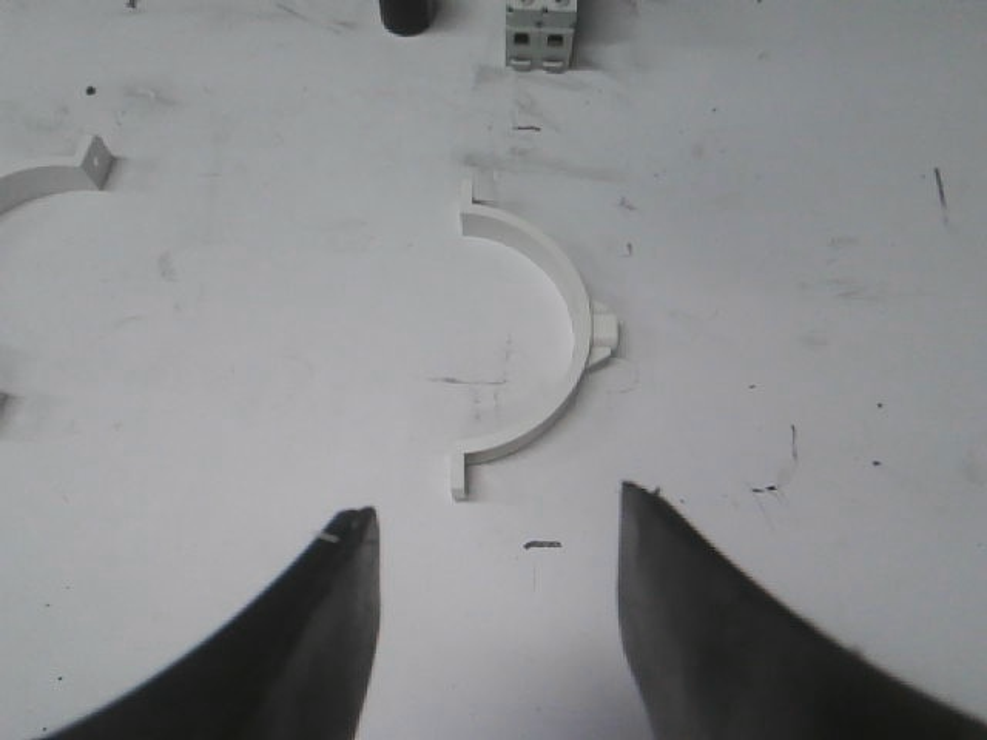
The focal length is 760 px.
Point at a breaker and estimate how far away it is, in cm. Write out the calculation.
Position in the image: (529, 39)
Edge pixels: (506, 36), (572, 36)
Span in pixels = 572 - 506 = 66 px
Actual span ≈ 3.4 cm
Depth = focal length · actual span / span in pixels = 760 · 3.4 / 66 = 39.2 cm
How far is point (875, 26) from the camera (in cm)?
43.0
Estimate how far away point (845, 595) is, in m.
0.310
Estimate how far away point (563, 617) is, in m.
0.307
